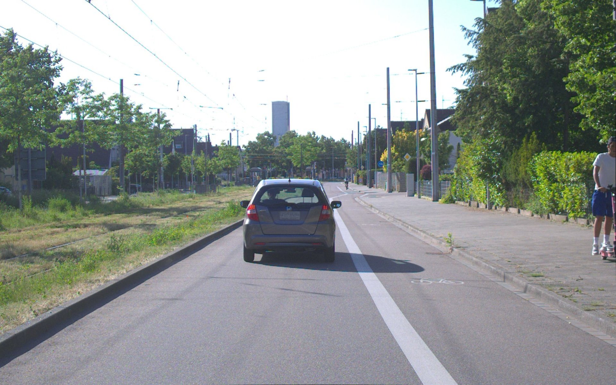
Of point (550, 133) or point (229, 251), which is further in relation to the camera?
point (550, 133)

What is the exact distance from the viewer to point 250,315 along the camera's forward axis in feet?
39.2

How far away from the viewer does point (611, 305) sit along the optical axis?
12.0 metres

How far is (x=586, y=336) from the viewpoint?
34.6 ft

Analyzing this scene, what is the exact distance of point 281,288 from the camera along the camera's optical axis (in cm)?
1492

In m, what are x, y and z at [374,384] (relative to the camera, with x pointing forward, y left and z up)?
(8.04, -0.50, -1.43)

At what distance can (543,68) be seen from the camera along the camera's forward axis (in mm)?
38117

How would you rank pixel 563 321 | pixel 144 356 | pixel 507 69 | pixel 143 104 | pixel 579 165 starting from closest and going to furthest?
pixel 144 356 < pixel 563 321 < pixel 579 165 < pixel 507 69 < pixel 143 104

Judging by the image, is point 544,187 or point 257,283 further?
point 544,187

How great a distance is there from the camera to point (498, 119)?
126ft

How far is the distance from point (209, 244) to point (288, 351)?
14.6 metres

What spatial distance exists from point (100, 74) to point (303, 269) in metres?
35.6

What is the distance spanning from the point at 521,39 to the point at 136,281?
25048 mm

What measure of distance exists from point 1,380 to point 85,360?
975mm

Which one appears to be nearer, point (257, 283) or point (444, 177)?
point (257, 283)

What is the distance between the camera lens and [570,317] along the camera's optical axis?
11.8m

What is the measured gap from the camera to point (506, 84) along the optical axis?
39.4 m

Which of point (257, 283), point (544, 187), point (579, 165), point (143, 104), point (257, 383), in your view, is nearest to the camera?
point (257, 383)

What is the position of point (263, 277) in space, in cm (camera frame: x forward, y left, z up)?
(1649, 64, -132)

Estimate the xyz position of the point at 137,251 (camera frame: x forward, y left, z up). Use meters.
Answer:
(20.07, 3.08, -1.13)

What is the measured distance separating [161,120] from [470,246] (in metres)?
55.5

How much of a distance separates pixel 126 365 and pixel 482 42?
38.5 metres

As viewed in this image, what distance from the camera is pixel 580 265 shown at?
16.7m
